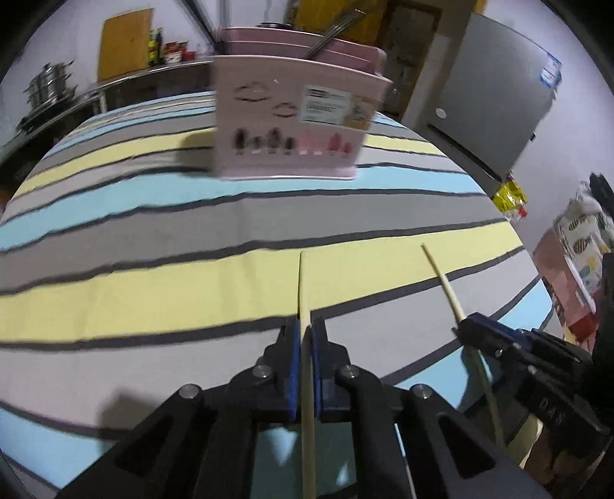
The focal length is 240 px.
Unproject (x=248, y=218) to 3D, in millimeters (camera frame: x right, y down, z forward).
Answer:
(-40, -33, 166)

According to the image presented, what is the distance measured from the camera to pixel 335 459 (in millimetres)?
86

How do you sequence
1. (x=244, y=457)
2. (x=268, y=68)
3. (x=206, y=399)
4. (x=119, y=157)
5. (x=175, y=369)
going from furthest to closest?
(x=119, y=157) > (x=268, y=68) > (x=175, y=369) > (x=206, y=399) > (x=244, y=457)

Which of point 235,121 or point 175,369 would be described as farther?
point 235,121

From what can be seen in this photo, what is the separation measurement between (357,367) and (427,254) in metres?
0.14

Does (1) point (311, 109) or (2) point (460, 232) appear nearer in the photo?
(1) point (311, 109)

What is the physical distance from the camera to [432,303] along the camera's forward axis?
153 mm

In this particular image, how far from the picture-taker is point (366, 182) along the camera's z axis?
8.85 inches

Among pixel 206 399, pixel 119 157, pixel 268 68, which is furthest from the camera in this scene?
pixel 119 157

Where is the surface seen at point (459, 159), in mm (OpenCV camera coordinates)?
(763, -513, 890)

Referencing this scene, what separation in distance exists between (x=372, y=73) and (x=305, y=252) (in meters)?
0.18

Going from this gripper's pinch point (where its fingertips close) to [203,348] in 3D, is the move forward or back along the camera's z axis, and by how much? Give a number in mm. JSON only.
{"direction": "back", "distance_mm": 22}

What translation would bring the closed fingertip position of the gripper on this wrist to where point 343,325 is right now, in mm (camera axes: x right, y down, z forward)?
(23, 1, 2)

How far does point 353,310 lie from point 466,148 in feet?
3.87

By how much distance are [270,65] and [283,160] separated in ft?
0.29

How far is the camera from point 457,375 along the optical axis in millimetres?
122

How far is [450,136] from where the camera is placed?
2.855ft

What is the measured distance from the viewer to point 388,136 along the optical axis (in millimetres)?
333

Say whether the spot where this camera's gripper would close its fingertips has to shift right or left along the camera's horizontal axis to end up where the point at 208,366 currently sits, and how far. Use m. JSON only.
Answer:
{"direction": "left", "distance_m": 0.048}

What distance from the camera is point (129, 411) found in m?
0.08

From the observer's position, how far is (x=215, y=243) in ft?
0.49

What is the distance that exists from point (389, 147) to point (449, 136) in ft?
3.10

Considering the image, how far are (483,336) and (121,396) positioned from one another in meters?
0.22

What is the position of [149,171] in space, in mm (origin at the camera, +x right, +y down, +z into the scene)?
(-148, -90, 180)

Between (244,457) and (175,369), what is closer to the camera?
(244,457)

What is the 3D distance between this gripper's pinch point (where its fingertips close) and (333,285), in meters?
0.03

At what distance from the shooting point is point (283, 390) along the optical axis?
72mm
